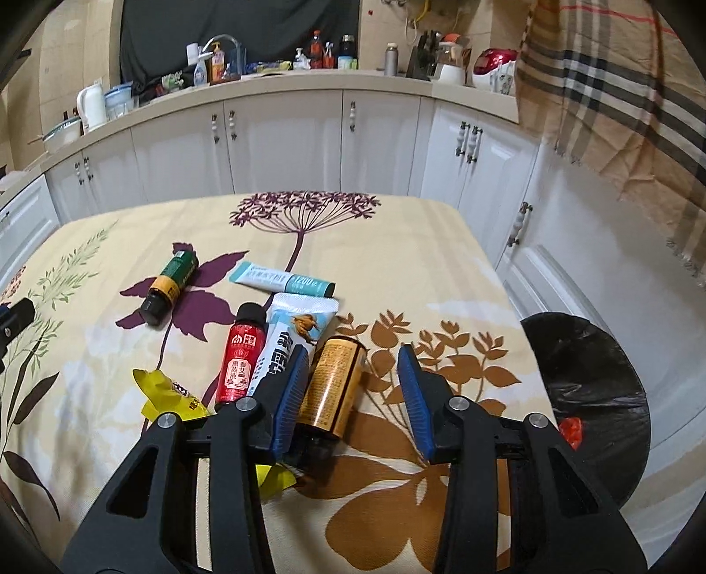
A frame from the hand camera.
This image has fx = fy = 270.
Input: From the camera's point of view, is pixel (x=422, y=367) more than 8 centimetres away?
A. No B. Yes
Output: B. Yes
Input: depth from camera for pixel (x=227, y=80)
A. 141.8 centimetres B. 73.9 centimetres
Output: B. 73.9 centimetres
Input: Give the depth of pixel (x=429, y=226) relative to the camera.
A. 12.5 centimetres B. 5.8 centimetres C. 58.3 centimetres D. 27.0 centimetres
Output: D. 27.0 centimetres
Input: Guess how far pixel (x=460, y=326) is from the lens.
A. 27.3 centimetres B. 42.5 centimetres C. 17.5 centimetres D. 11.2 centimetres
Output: C. 17.5 centimetres
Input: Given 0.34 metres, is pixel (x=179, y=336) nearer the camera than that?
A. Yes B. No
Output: A. Yes
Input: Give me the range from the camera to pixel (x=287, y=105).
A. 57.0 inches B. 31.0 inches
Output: B. 31.0 inches
